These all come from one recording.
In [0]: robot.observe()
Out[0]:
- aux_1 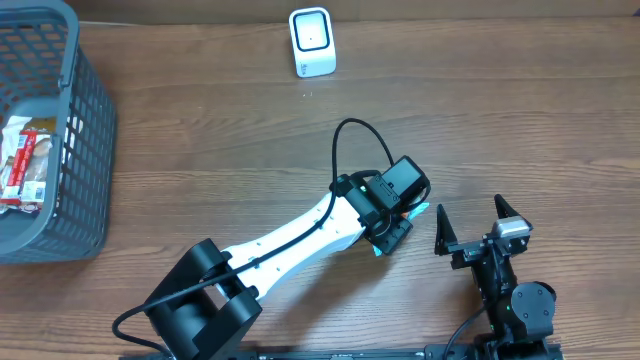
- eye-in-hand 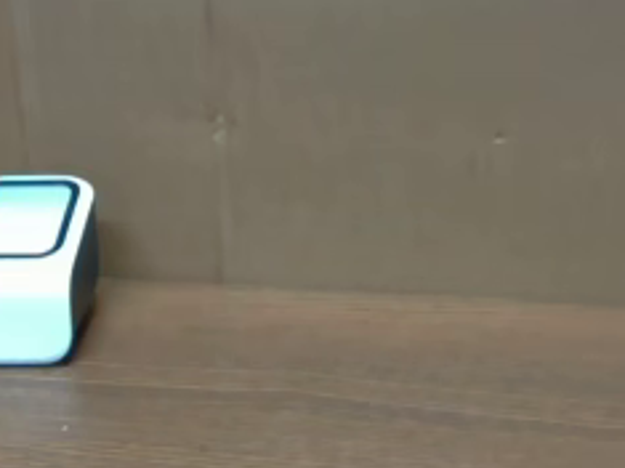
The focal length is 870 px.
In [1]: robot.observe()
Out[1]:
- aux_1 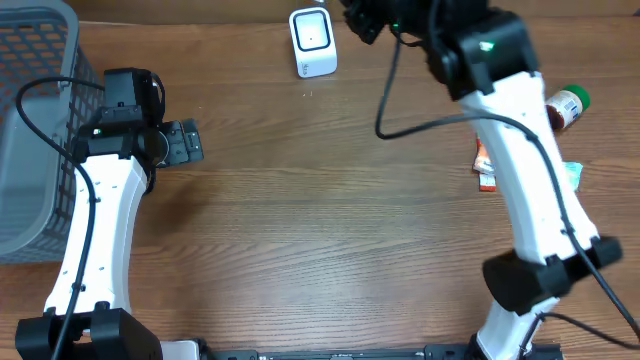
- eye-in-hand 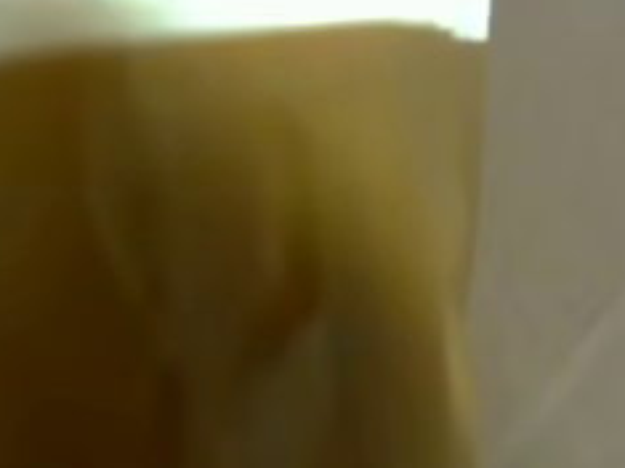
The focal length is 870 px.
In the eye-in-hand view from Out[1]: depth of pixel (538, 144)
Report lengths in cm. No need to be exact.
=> 40
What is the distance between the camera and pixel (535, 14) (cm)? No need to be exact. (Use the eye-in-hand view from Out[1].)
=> 39
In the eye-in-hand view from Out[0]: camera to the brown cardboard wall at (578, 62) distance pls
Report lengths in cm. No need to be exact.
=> 56
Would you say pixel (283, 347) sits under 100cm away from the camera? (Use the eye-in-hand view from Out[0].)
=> yes
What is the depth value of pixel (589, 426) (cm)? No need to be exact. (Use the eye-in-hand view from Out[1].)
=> 40
